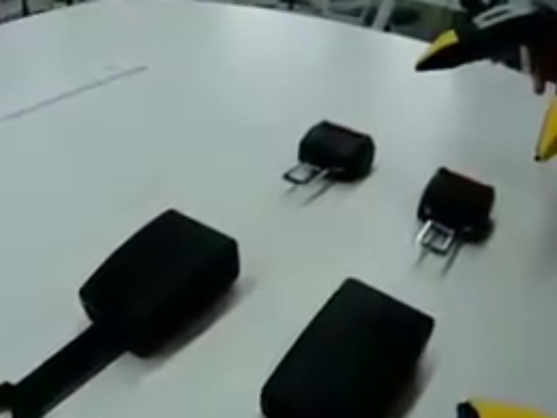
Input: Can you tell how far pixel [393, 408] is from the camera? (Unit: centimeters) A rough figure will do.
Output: 19
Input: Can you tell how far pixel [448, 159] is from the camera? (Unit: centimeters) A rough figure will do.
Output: 38
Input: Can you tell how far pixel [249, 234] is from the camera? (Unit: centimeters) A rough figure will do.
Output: 28
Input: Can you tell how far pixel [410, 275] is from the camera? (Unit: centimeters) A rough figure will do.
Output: 26
